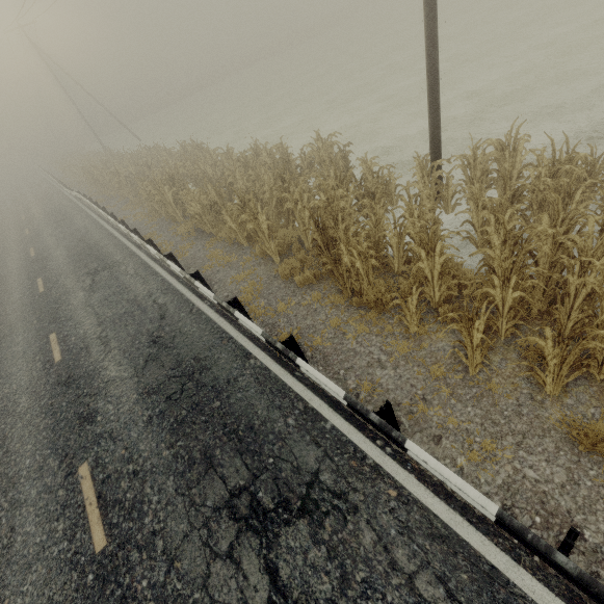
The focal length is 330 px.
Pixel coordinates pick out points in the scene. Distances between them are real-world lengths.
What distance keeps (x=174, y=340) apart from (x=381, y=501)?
5.75m

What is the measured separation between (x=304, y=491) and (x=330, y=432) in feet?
2.85

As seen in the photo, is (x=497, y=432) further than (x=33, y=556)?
No

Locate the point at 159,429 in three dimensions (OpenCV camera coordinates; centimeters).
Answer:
(-261, 233, 616)

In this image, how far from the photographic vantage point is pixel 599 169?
6173 millimetres

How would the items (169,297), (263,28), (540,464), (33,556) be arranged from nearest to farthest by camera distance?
(540,464)
(33,556)
(169,297)
(263,28)

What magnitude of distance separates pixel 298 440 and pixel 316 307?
120 inches

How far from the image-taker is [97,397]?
24.3 feet

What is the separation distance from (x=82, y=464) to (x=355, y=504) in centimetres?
508

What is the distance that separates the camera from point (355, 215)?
28.0 feet

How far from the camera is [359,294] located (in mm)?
7180

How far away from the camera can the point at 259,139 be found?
21.6m

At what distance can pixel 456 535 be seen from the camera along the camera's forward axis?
12.4 feet

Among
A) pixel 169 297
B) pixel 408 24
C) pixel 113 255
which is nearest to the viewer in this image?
pixel 169 297

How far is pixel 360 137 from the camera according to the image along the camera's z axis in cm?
1533

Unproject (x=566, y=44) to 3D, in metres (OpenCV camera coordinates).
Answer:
(12.29, -12.02, 15.14)

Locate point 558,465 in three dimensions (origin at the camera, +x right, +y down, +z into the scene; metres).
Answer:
(3.06, 1.94, 4.03)

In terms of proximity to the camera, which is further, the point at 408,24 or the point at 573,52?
the point at 408,24

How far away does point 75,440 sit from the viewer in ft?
22.0
